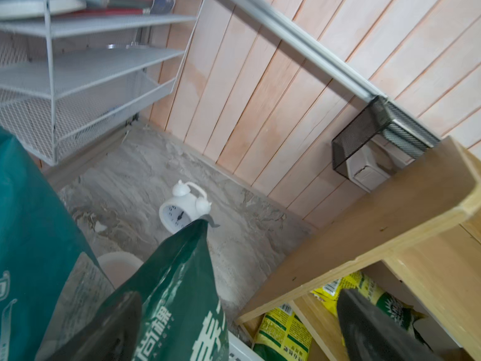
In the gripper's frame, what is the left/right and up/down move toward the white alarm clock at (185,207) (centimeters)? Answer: Left: 10 cm and down: 14 cm
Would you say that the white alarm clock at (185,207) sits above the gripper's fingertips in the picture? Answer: Yes
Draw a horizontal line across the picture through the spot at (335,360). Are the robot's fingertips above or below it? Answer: Above
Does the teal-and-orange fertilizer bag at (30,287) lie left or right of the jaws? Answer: Left
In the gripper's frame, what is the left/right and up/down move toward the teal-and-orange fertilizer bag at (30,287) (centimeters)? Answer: Left: 13 cm and down: 2 cm
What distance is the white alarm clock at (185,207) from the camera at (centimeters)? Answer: 40 cm
